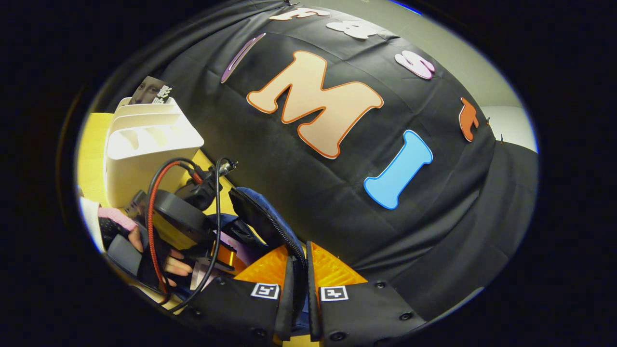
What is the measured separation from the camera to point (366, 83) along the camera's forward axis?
378 mm

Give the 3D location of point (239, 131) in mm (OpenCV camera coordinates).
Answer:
(-254, -189, 497)

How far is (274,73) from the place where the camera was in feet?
1.340

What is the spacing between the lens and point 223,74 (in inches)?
17.21

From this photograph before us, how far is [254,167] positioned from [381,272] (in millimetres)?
722

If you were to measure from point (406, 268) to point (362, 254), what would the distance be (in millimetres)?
270

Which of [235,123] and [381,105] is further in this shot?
[235,123]

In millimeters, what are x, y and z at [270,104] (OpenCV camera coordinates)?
(-124, -265, 429)

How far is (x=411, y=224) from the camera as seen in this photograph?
46.2 centimetres

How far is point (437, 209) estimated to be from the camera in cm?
44.7

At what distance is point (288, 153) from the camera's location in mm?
476

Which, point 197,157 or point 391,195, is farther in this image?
point 197,157

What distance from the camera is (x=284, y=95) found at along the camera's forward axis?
418 millimetres

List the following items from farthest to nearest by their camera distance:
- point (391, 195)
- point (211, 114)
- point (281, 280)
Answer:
1. point (211, 114)
2. point (391, 195)
3. point (281, 280)

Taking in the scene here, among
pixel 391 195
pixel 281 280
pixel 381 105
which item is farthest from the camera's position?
pixel 391 195

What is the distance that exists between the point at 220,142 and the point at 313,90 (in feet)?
1.368

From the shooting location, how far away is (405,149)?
1.394 feet

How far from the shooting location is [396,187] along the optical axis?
17.62 inches

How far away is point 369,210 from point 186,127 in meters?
0.598

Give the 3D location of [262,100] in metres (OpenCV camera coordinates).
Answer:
(-0.150, -0.283, 0.425)

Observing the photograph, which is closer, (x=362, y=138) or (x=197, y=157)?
(x=362, y=138)

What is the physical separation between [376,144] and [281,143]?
29.9cm

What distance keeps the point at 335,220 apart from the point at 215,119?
0.648 metres
